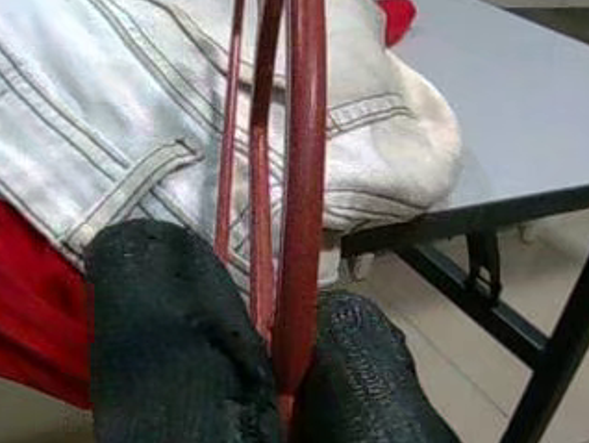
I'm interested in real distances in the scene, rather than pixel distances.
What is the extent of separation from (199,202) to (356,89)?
100mm

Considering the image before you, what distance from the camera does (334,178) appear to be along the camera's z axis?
269mm

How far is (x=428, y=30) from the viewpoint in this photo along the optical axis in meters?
0.63

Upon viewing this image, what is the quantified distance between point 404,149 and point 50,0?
0.15m

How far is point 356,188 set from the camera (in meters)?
0.28

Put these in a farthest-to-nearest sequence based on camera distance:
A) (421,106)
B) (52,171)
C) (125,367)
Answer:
(421,106) → (52,171) → (125,367)

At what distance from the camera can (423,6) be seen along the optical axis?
698 mm

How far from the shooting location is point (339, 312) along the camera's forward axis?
3.37 inches

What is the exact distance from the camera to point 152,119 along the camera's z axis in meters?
0.26

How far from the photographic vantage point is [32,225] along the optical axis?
0.24 m

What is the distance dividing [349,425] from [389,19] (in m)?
0.55

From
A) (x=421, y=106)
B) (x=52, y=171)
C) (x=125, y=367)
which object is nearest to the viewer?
(x=125, y=367)

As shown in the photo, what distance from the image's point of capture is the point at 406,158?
1.023ft

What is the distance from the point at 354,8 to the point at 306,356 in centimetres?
30.2

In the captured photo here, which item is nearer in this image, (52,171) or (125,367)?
(125,367)

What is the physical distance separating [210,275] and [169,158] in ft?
0.59

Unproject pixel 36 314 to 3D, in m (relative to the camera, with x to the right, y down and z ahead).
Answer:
(-0.081, 0.029, 0.230)

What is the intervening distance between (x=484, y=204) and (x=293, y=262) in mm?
314

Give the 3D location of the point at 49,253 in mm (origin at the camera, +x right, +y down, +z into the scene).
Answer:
(-80, 10, 240)

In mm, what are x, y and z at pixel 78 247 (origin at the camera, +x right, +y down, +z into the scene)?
(-69, 9, 237)

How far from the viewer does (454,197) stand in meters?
0.37

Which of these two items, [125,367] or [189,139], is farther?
[189,139]
